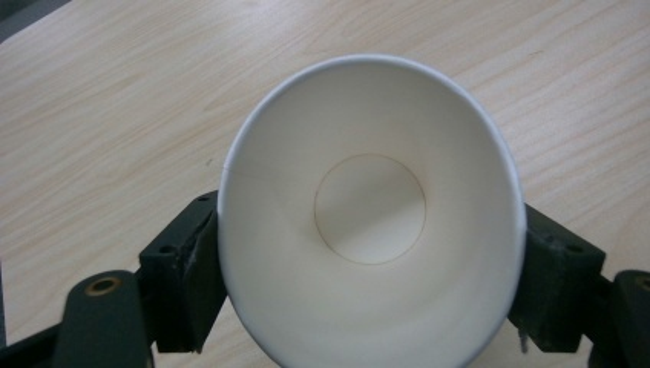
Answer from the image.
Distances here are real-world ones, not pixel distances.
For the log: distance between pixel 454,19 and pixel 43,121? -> 29.5 cm
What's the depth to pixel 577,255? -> 6.3 cm
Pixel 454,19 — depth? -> 19.3 cm
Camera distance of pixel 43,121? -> 24.5 cm
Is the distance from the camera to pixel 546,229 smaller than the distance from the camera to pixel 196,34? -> yep
